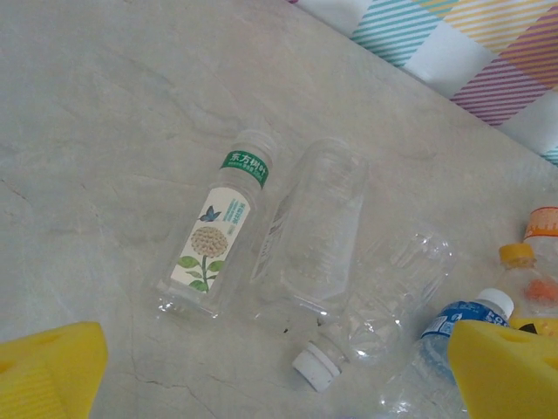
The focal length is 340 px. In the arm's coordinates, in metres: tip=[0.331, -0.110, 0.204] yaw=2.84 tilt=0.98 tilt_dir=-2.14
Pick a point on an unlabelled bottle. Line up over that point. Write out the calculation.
Unlabelled bottle: at (316, 227)
Where the gripper would land: (181, 369)
Offset right in the image ≈ 0.069 m
Offset up in the image ≈ 0.085 m
Image right, in the arm's axes = (cos(yaw), sin(yaw)) = (cos(2.84), sin(2.84)) = (-0.955, 0.297)
Image up, in the arm's axes = (-sin(yaw), cos(yaw)) = (-0.297, -0.955)
Move = offset right × image right + offset up × image up = 0.069 × (-0.955, 0.297) + 0.085 × (-0.297, -0.955) = (-0.091, -0.061) m
Target = tip + move = (0.331, -0.110) + (-0.091, -0.061) = (0.240, -0.171) m
Distance to move = √((-0.091)² + (-0.061)²) = 0.110 m
Already lined up (within 0.02 m)? 0.110 ≥ 0.02, so no
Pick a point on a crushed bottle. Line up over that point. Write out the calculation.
Crushed bottle: at (391, 292)
Where the gripper would land: (181, 369)
Offset right in the image ≈ 0.145 m
Offset up in the image ≈ 0.052 m
Image right, in the arm's axes = (cos(yaw), sin(yaw)) = (cos(2.84), sin(2.84)) = (-0.955, 0.297)
Image up, in the arm's axes = (-sin(yaw), cos(yaw)) = (-0.297, -0.955)
Move = offset right × image right + offset up × image up = 0.145 × (-0.955, 0.297) + 0.052 × (-0.297, -0.955) = (-0.154, -0.007) m
Target = tip + move = (0.331, -0.110) + (-0.154, -0.007) = (0.177, -0.117) m
Distance to move = √((-0.154)² + (-0.007)²) = 0.154 m
Already lined up (within 0.02 m)? 0.154 ≥ 0.02, so no
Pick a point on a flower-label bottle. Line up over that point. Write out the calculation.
Flower-label bottle: at (218, 236)
Where the gripper would land: (181, 369)
Offset right in the image ≈ 0.008 m
Offset up in the image ≈ 0.080 m
Image right, in the arm's axes = (cos(yaw), sin(yaw)) = (cos(2.84), sin(2.84)) = (-0.955, 0.297)
Image up, in the arm's axes = (-sin(yaw), cos(yaw)) = (-0.297, -0.955)
Move = offset right × image right + offset up × image up = 0.008 × (-0.955, 0.297) + 0.080 × (-0.297, -0.955) = (-0.031, -0.074) m
Target = tip + move = (0.331, -0.110) + (-0.031, -0.074) = (0.300, -0.184) m
Distance to move = √((-0.031)² + (-0.074)²) = 0.080 m
Already lined up (within 0.02 m)? 0.080 ≥ 0.02, so no
